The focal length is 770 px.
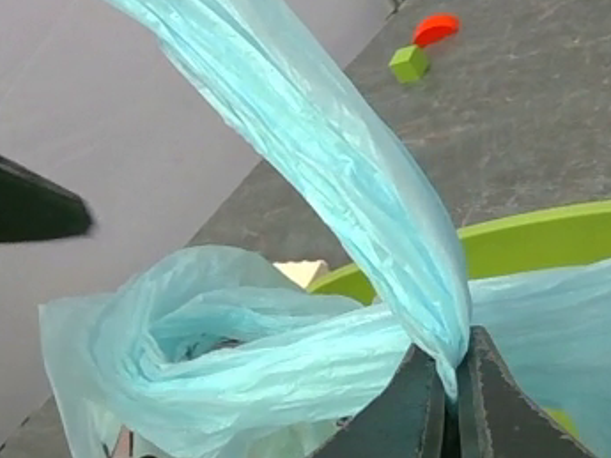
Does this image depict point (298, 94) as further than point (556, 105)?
No

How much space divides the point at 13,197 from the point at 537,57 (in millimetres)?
505

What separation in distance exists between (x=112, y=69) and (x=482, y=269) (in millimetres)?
524

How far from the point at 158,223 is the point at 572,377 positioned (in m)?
0.740

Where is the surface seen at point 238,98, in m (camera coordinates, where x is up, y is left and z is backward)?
(0.022, 0.011, -0.136)

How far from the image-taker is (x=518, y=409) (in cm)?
9.5

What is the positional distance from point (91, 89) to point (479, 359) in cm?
74.6

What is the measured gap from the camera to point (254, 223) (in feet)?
2.418

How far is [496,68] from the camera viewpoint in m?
0.673

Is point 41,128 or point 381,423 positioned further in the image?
point 41,128

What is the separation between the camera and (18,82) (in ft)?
2.536

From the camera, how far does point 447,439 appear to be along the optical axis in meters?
0.092

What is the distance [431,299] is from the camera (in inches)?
4.97

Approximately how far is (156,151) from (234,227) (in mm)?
152

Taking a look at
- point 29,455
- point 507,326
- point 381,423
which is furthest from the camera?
point 29,455

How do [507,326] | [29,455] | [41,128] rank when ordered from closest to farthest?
1. [507,326]
2. [29,455]
3. [41,128]

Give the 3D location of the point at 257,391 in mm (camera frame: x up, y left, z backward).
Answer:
(-37, 10, -176)

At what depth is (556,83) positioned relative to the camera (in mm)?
598

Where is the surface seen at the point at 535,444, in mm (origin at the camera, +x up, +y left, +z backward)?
(-25, -26, -83)

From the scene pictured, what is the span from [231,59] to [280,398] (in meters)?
0.077

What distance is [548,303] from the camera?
15.4cm

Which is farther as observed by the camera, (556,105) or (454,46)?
(454,46)

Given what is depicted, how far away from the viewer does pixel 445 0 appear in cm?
84.0
